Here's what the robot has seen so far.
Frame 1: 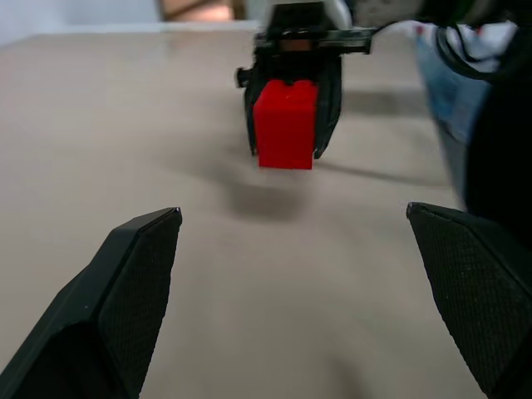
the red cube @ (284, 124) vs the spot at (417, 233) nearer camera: spot at (417, 233)
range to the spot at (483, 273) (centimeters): 7
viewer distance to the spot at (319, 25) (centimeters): 21
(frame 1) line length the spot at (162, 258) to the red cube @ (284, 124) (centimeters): 12
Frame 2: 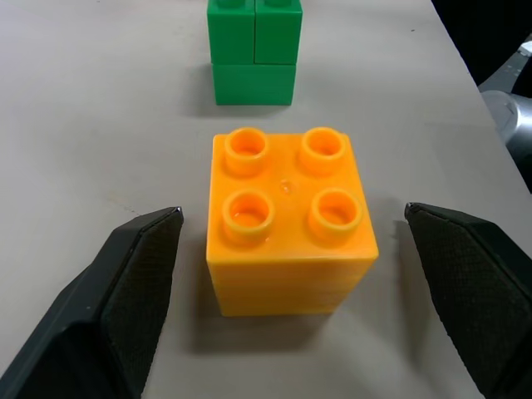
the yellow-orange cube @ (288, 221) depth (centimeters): 7
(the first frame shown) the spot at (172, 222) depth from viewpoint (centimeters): 10
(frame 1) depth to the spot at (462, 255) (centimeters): 7
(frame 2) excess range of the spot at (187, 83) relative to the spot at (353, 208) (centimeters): 8
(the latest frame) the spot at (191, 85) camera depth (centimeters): 14
